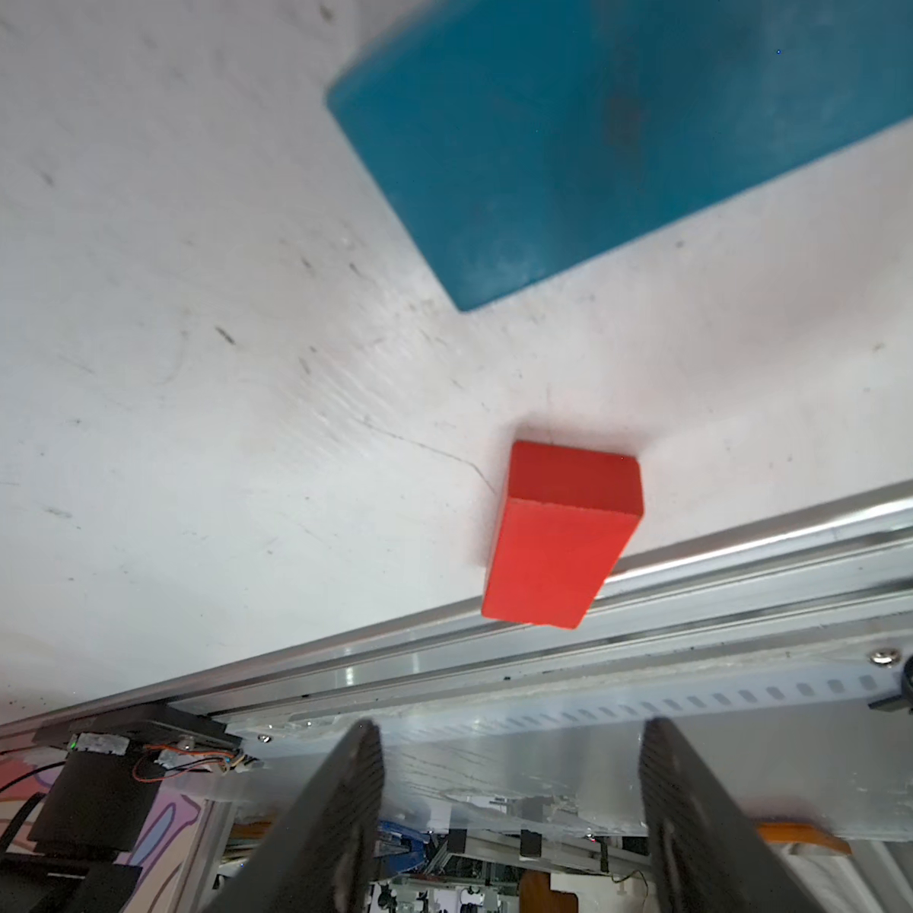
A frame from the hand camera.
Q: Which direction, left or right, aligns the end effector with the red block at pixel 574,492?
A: right
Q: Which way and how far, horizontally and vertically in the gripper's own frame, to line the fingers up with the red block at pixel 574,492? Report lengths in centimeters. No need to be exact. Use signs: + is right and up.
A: 1, 3
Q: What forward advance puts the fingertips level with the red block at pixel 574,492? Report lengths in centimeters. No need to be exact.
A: 3
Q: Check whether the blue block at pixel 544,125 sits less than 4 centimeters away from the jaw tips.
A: no
